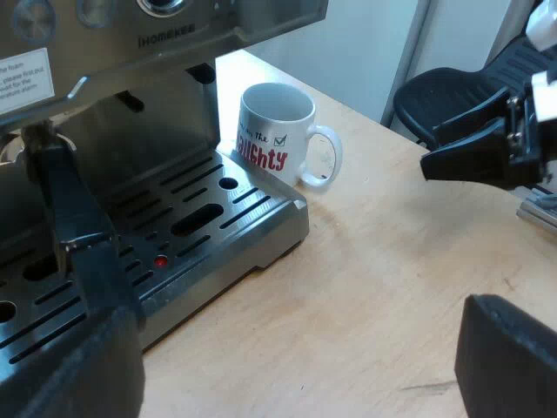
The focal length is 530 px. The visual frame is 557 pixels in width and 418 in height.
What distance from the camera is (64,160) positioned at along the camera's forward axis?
273 mm

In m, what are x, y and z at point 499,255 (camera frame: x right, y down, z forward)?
(0.230, 0.036, 0.571)

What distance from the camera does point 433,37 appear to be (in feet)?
4.101

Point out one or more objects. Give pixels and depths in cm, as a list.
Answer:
- white mug (277, 131): 53.2 cm
- espresso machine (131, 86): 28.2 cm
- black chair (452, 96): 118.6 cm

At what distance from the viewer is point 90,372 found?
0.302 ft

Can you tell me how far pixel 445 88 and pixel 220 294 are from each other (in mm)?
926

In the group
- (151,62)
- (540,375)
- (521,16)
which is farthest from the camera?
(521,16)

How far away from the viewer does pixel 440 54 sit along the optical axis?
49.80 inches

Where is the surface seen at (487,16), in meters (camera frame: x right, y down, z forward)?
(0.444, -0.451, 1.169)

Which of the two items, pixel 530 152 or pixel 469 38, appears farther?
pixel 469 38

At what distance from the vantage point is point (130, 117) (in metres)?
0.438

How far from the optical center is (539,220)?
0.614 metres

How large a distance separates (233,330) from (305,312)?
0.222 ft

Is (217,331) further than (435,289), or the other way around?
(435,289)

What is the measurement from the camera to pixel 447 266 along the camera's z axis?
54.7cm

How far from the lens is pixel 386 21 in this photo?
4.094ft

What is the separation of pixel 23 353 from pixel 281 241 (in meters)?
0.232

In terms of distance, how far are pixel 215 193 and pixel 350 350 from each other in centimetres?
18.5
